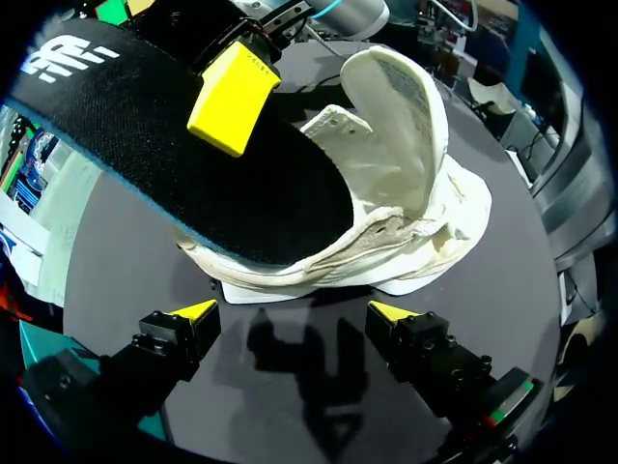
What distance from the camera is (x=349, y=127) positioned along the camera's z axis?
0.362 ft

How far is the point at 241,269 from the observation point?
0.103 metres

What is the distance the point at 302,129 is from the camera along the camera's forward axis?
0.116 meters

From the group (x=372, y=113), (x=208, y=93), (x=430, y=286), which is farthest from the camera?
(x=430, y=286)

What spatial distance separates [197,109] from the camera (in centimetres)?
4.9

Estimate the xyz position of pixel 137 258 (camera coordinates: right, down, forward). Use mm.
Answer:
(-221, 36, 207)

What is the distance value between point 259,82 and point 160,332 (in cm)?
9.7

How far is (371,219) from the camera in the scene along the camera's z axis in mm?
86

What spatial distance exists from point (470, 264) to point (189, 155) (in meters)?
0.253

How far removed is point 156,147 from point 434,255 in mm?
167

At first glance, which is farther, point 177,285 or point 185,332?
point 177,285

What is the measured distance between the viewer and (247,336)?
162mm

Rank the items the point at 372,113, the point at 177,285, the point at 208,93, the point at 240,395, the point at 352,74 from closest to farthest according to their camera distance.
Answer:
the point at 208,93 < the point at 352,74 < the point at 372,113 < the point at 240,395 < the point at 177,285

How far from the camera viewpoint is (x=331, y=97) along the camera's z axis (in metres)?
0.313

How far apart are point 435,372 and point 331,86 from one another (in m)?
0.448

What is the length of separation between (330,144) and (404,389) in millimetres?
211

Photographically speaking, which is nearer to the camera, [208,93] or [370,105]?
[208,93]

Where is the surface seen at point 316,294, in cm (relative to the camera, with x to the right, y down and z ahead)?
(1.2, 5.5, 17.4)

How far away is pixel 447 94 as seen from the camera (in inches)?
12.79

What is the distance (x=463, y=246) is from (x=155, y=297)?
1.029 ft

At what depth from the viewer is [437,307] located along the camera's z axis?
0.505ft

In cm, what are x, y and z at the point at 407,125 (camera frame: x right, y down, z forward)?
(5.4, -5.4, 8.3)
